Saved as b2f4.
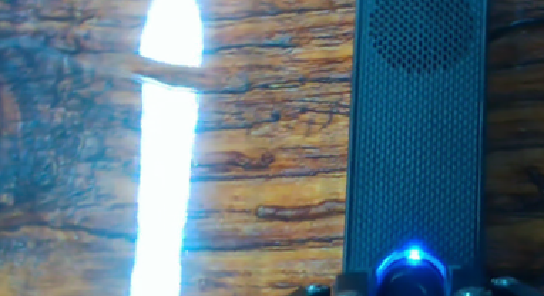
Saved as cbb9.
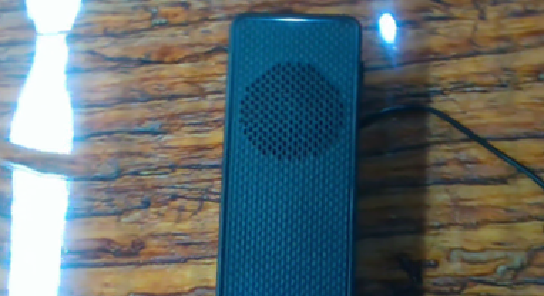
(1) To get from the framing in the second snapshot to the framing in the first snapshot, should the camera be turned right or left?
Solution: left
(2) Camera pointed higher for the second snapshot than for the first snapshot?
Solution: yes
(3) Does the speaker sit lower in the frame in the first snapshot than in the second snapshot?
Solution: no
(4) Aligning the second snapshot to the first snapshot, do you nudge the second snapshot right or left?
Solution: right
